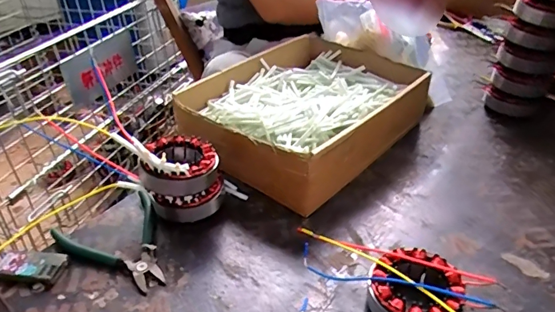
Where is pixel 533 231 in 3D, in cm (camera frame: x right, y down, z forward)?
(29.6, 8.7, 51.3)

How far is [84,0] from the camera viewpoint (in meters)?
1.453

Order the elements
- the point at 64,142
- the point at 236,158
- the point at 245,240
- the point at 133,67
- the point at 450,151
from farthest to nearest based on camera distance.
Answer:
the point at 133,67 → the point at 64,142 → the point at 450,151 → the point at 236,158 → the point at 245,240

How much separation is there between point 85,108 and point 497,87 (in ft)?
2.872

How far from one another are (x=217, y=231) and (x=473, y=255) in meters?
0.288

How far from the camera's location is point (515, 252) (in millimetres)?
486

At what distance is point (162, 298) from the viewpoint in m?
0.440

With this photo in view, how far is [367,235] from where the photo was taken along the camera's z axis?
512mm

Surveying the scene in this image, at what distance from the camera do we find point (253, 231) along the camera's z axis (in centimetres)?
51.6

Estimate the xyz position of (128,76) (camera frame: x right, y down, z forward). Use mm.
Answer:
(-432, -231, 1290)

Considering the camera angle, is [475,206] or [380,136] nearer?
[475,206]

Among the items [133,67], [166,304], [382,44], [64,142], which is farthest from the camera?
[133,67]

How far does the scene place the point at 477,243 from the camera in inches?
19.68

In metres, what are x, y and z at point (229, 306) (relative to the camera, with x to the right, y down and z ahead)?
(-0.046, 0.146, 0.432)

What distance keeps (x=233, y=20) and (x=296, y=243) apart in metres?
0.714

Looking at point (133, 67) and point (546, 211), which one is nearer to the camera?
point (546, 211)

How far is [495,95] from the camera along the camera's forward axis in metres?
0.726

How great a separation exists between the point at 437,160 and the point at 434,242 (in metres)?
0.168

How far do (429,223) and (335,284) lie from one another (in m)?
0.150

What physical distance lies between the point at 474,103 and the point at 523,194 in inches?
9.40

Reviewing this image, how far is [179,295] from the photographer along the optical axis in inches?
17.45

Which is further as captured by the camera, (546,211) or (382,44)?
(382,44)

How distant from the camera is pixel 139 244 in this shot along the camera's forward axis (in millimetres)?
501
